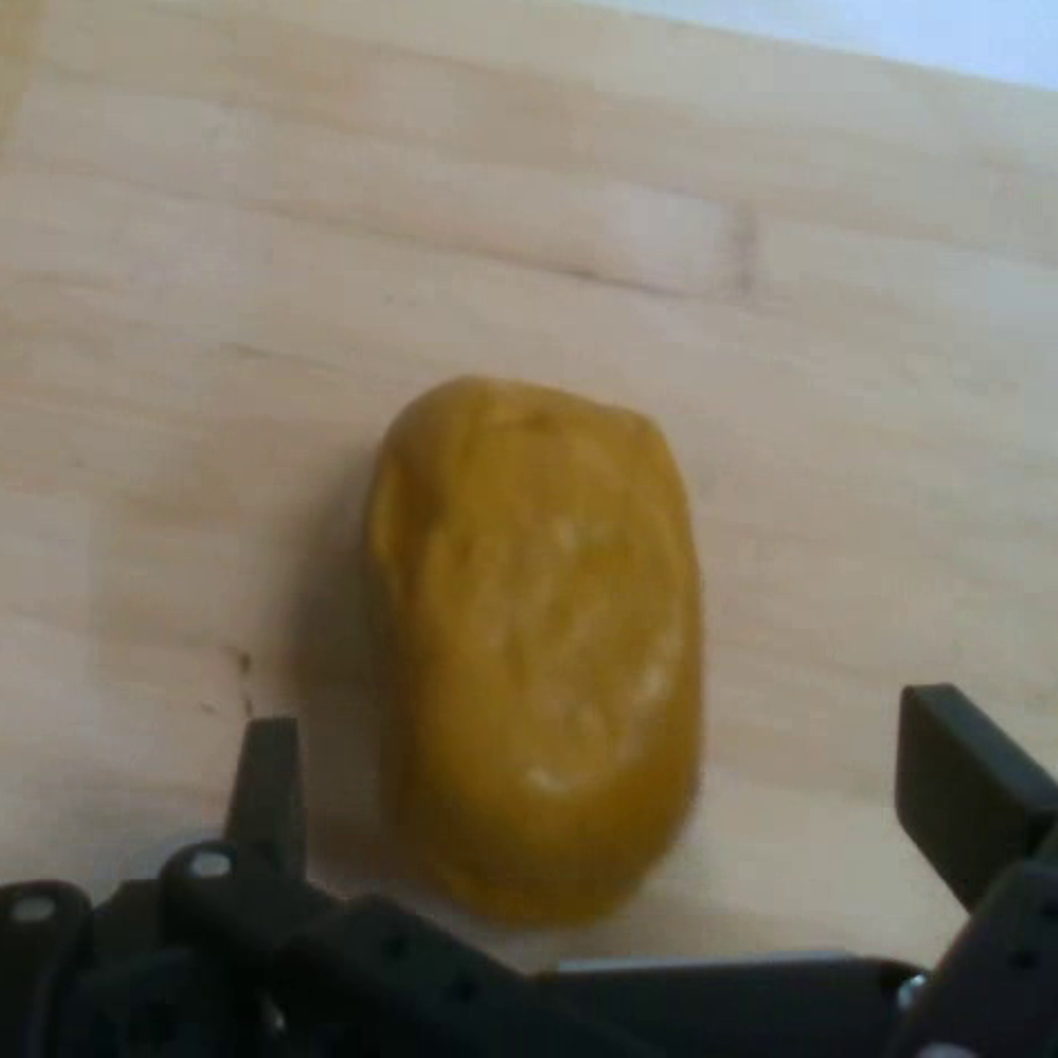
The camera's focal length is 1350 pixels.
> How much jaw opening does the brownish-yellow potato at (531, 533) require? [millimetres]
49 mm
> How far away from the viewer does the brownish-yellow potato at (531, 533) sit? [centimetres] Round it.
21 cm
